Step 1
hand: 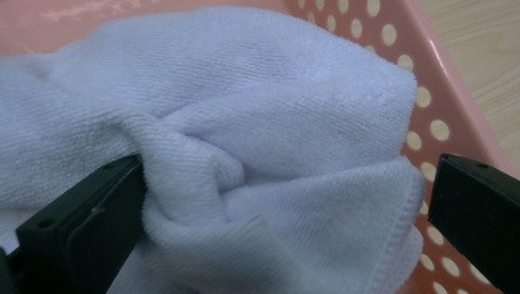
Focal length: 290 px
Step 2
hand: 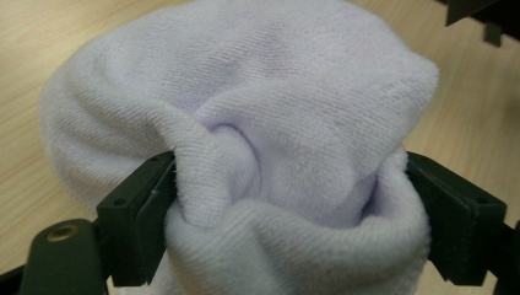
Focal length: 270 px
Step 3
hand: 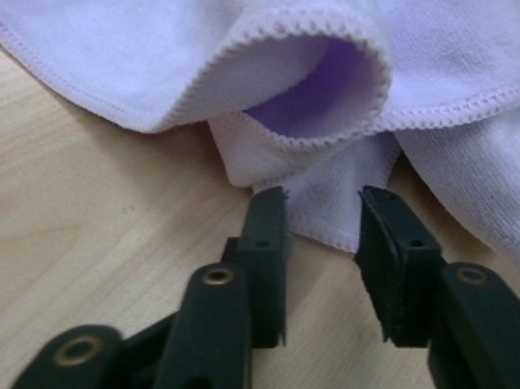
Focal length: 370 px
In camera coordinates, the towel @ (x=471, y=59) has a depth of 97 mm.
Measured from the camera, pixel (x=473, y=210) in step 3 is 100 mm away.
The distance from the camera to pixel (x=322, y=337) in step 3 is 112 mm.
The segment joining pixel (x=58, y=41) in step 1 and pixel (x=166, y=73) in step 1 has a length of 140 mm.
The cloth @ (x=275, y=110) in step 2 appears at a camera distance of 84 mm.
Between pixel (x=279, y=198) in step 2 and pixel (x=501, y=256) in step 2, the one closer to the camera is pixel (x=501, y=256) in step 2.
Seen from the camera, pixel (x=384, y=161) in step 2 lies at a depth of 83 mm.
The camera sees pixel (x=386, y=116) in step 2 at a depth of 77 mm.
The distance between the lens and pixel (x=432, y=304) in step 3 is 72 mm.
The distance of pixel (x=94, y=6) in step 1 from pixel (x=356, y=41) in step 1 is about 166 mm.
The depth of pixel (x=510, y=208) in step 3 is 95 mm.
